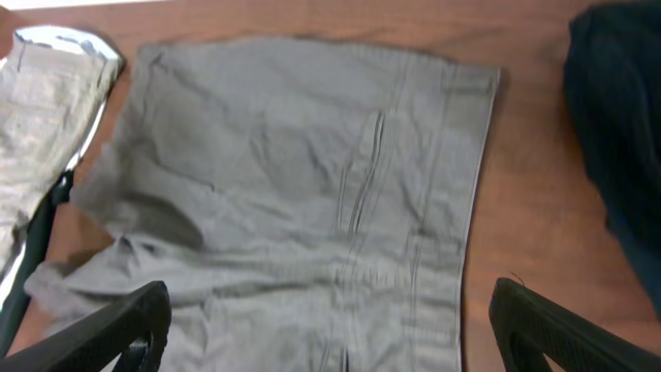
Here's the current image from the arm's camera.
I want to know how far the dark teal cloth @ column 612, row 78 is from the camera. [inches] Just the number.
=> 9.8
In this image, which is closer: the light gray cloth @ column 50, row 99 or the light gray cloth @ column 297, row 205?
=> light gray cloth @ column 297, row 205
